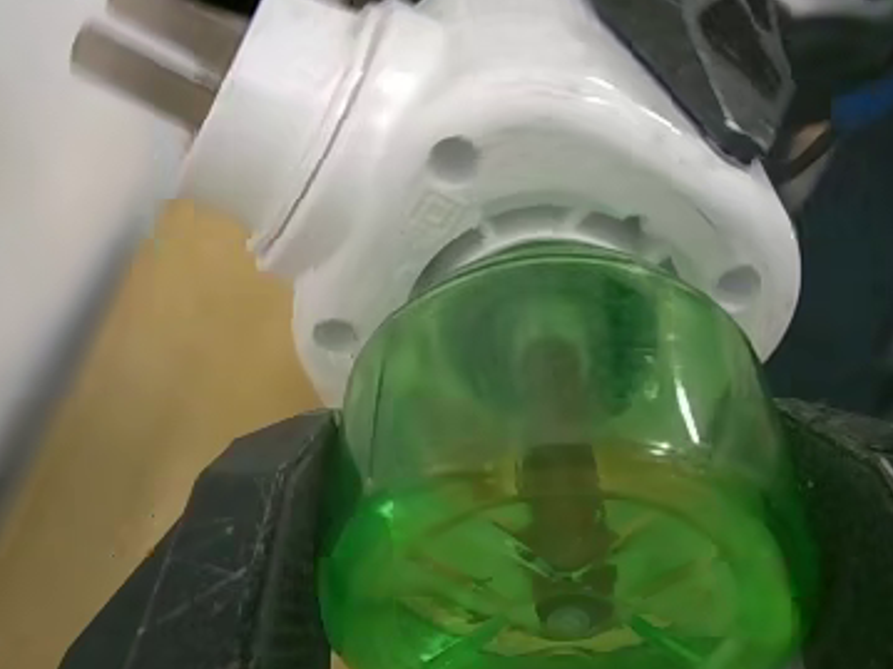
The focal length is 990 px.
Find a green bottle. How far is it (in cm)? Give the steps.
Location: (568, 558)
Edge pixels: (323, 554), (779, 440)
Apparent span = √((779 − 323)² + (554 − 440)²) = 470 px
Real span ≈ 4.0 cm
Distance = focal length × real span / apparent span = 990 × 4.0 / 470 = 8.4 cm
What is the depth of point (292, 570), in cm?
7.5
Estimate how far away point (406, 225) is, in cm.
10.9
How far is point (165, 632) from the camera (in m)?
0.065
